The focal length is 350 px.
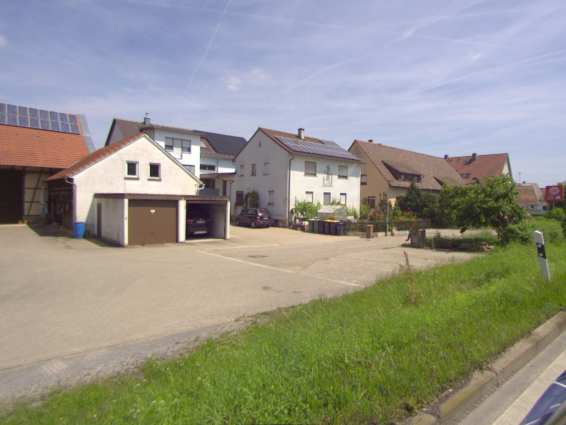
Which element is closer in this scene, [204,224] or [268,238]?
[204,224]

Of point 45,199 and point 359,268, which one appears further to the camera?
point 45,199

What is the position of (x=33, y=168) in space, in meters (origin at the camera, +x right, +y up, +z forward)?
(-20.94, 3.53, 29.37)

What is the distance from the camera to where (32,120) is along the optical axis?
3220 cm

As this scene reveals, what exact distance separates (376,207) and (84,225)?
32743 mm

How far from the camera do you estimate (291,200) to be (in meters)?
32.0

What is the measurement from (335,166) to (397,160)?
53.1 ft

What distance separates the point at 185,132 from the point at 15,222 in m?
17.0

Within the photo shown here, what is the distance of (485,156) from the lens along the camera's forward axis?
6850cm

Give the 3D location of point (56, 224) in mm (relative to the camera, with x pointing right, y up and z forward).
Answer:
(-17536, -870, 27127)

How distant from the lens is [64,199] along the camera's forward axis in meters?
22.8

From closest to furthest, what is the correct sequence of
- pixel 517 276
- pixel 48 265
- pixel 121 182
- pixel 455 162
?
1. pixel 517 276
2. pixel 48 265
3. pixel 121 182
4. pixel 455 162

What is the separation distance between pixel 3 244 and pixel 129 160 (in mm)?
8229

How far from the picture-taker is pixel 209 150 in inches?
1596

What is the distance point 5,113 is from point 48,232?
49.9ft

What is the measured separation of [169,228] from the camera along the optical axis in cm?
1858

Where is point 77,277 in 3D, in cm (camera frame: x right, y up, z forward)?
(-561, -172, 960)

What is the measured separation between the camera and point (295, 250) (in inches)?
680

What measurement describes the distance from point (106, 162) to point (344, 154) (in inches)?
907

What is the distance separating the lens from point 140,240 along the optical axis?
17622 mm

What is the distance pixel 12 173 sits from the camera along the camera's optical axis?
28475mm

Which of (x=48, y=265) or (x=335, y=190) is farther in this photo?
(x=335, y=190)

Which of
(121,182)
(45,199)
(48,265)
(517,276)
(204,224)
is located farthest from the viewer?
(45,199)
